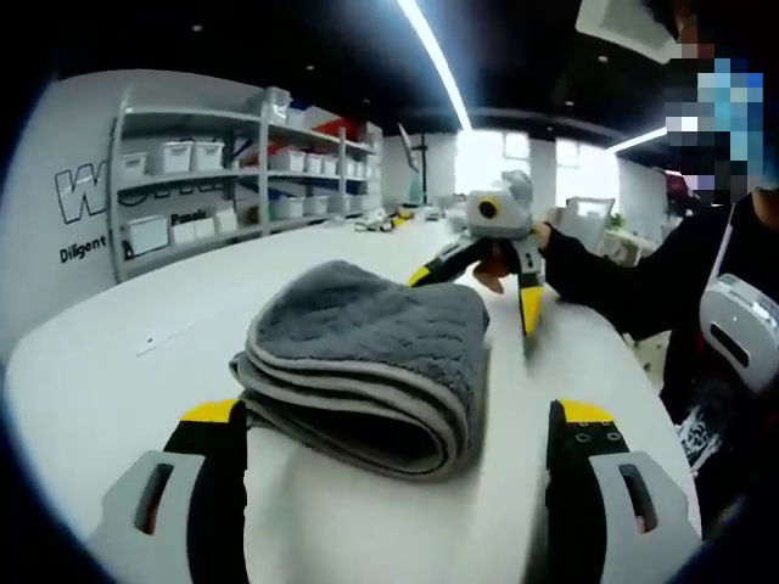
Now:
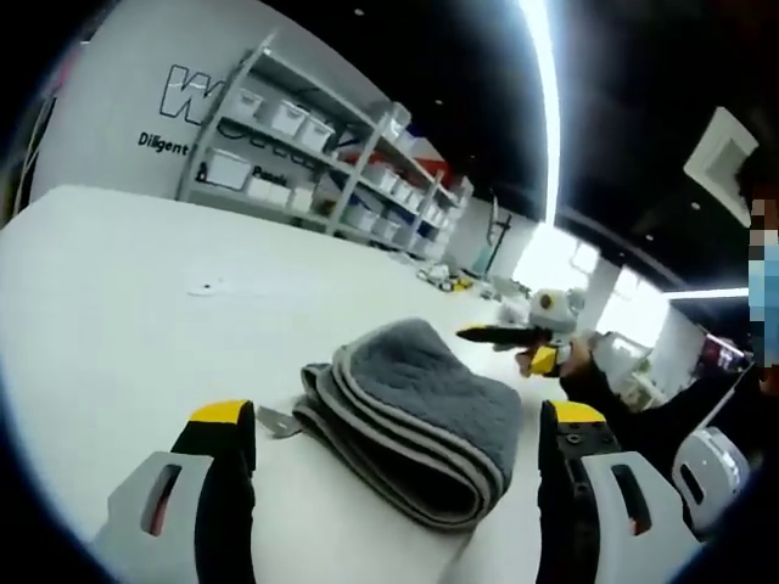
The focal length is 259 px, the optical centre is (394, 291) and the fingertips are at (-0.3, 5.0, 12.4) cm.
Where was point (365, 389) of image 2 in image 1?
[276, 354]
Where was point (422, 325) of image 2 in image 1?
[335, 264]
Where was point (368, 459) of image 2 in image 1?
[313, 428]
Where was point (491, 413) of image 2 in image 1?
[428, 320]
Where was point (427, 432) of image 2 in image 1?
[338, 371]
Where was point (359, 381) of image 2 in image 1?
[268, 348]
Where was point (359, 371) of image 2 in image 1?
[267, 339]
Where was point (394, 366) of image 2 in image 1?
[308, 318]
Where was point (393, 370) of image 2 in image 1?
[307, 322]
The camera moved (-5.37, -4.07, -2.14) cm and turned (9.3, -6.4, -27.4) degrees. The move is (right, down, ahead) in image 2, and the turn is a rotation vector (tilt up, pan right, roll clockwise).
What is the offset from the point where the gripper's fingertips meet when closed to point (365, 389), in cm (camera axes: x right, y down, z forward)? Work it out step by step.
In image 1: (276, 354)
Lens distortion: too large to triangulate
Estimated depth ≈ 17.0 cm
Right of the camera ≈ -2.0 cm
Down from the camera ≈ 6.8 cm
Offset = (right, down, depth) − fingertips = (-2.0, 6.8, 17.0) − (-0.3, 5.0, 12.4) = (-1.7, 1.8, 4.6) cm
If I closed now, would that point be between the fingertips? no
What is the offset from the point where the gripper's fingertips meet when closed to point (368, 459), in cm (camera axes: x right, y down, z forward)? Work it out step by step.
In image 1: (313, 428)
Lens distortion: too large to triangulate
Estimated depth ≈ 15.0 cm
Right of the camera ≈ -1.8 cm
Down from the camera ≈ 11.5 cm
Offset = (right, down, depth) − fingertips = (-1.8, 11.5, 15.0) − (-0.3, 5.0, 12.4) = (-1.5, 6.5, 2.6) cm
If I closed now, would that point be between the fingertips? no
